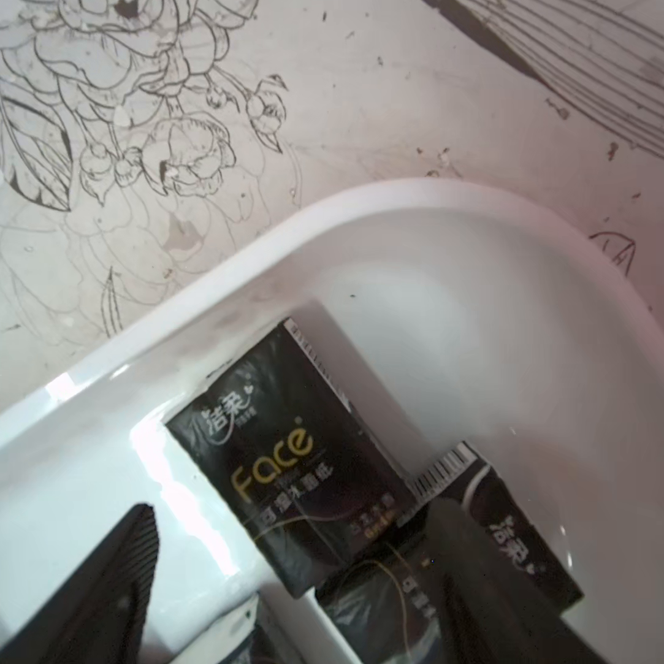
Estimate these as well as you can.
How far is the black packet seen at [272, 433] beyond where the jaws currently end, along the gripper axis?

~0.028 meters

